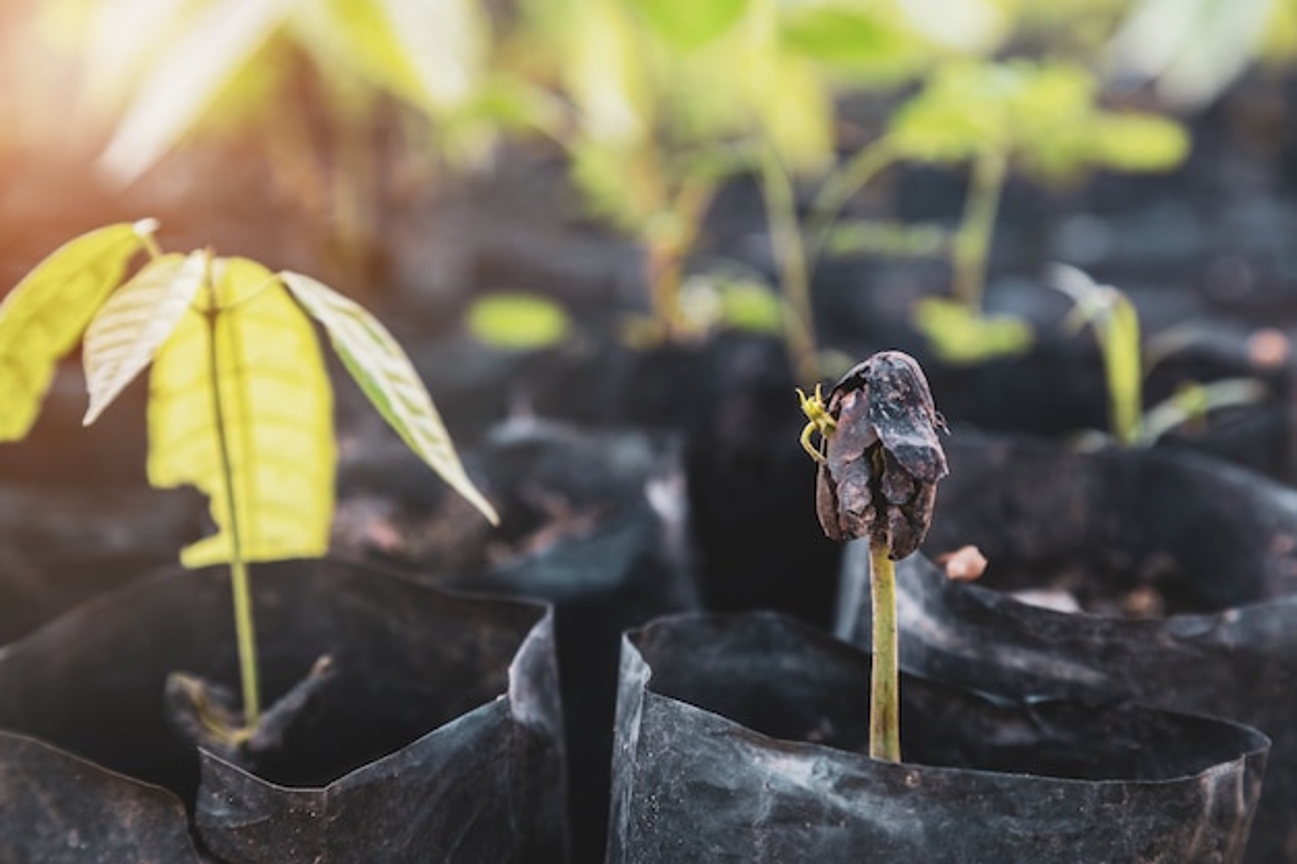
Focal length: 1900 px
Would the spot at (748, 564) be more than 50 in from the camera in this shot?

No

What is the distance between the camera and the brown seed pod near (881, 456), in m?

0.267 m

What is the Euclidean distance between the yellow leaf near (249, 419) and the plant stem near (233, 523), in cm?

3.6 cm

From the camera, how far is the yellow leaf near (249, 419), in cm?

33.6 cm

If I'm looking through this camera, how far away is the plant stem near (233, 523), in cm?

30.5 cm

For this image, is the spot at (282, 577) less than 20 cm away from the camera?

No

